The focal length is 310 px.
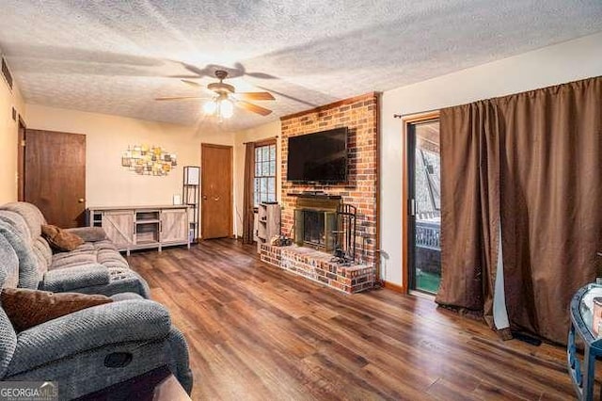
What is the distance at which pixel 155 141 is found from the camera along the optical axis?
19.7ft

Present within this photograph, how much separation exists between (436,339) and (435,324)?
31 cm

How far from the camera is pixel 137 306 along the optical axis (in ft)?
4.68

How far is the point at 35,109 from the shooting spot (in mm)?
4844

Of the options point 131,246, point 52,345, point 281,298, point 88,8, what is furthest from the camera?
point 131,246

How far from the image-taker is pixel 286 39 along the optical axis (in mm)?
2525

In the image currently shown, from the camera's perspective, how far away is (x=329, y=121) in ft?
14.9

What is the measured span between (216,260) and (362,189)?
2.64 metres

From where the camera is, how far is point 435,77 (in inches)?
133

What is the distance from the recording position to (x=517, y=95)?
8.89 ft

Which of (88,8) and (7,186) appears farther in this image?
(7,186)

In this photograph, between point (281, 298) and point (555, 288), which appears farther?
point (281, 298)

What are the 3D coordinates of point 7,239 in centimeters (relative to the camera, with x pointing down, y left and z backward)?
(23, 172, -184)

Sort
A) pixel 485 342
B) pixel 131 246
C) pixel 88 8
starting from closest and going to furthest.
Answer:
1. pixel 88 8
2. pixel 485 342
3. pixel 131 246

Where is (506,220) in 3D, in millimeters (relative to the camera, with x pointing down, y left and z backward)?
(179, -1817, -2766)

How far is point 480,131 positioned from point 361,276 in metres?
1.98

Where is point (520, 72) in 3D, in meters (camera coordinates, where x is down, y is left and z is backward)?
(-1.13, -1.95, -2.77)

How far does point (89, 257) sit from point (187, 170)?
11.5ft

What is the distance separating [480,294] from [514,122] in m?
1.59

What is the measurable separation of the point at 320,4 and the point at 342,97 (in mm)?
2184

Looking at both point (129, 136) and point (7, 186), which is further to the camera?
point (129, 136)

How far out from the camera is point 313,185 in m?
4.84

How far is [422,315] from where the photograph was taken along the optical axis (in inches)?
119
